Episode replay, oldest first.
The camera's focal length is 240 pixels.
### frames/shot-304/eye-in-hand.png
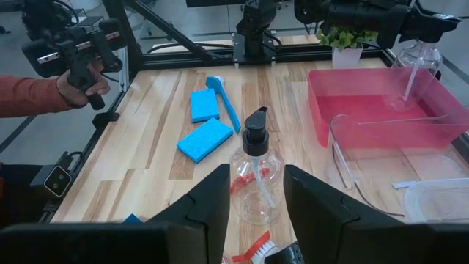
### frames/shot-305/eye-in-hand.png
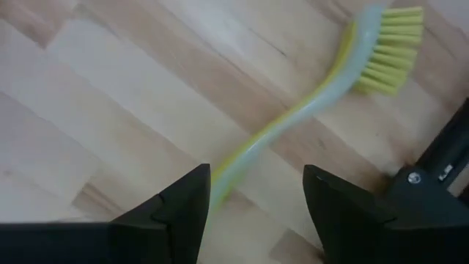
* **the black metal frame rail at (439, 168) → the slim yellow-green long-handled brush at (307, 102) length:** 5in
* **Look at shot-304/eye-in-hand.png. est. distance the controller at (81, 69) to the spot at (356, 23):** 19in
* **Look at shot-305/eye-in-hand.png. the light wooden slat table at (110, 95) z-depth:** 7in
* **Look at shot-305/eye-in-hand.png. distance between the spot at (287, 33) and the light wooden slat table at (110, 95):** 6in
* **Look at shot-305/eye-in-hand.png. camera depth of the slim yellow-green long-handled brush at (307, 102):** 7in
